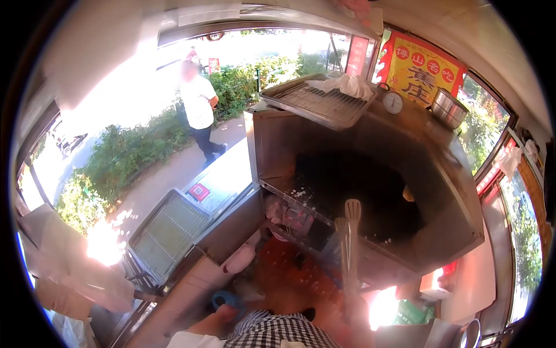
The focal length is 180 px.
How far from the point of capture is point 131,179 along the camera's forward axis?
2463 mm

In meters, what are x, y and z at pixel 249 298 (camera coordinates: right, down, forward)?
(-0.276, 0.874, 1.154)

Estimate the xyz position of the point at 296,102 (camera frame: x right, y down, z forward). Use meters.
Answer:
(0.040, -0.295, 0.594)

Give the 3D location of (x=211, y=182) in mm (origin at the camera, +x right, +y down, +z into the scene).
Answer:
(-428, -8, 979)

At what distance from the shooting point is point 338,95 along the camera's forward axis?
66.4 cm

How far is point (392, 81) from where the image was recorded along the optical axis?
1191mm

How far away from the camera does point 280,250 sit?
51.58 inches

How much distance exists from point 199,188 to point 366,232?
2.901 ft

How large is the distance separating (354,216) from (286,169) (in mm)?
419

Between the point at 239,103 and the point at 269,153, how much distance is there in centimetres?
442.1

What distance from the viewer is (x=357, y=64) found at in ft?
4.24

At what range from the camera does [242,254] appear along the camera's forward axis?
102.5 centimetres

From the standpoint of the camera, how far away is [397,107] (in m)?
0.60

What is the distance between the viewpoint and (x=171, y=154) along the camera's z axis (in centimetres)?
301.4

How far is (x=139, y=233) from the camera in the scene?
0.70m

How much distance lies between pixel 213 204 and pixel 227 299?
24.95 inches
